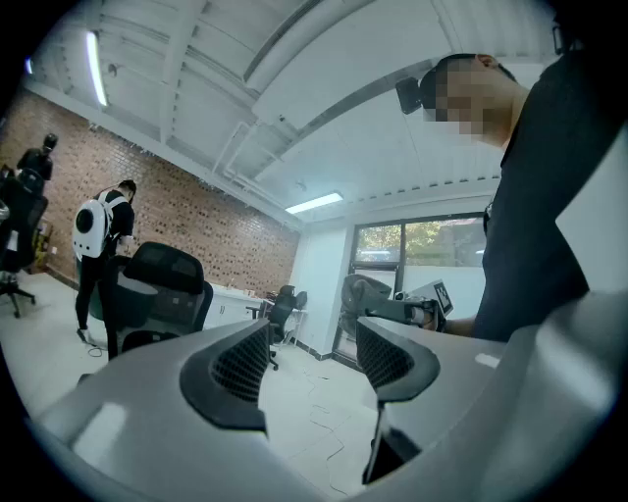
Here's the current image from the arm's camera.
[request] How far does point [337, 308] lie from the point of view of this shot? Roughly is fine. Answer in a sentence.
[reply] The range from the camera to point [337, 308] is 253 centimetres.
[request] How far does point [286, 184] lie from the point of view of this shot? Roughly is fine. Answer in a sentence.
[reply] The range from the camera to point [286, 184] is 263 centimetres.
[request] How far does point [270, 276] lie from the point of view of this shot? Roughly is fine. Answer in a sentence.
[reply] The range from the camera to point [270, 276] is 315 centimetres.
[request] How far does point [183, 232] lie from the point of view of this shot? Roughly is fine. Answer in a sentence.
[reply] The range from the camera to point [183, 232] is 193 centimetres.
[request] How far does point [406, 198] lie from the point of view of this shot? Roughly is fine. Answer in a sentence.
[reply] The range from the camera to point [406, 198] is 216 centimetres.
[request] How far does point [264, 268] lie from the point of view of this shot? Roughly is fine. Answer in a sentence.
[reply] The range from the camera to point [264, 268] is 305 centimetres.
